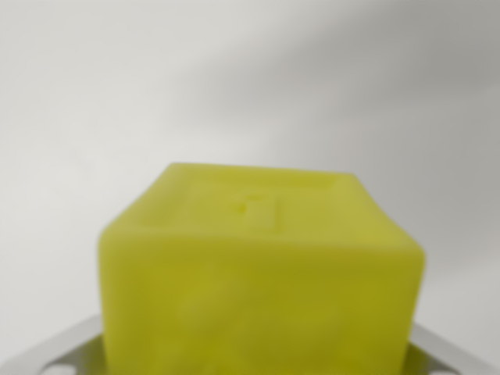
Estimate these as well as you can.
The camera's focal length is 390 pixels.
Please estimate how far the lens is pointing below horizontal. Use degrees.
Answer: 73 degrees
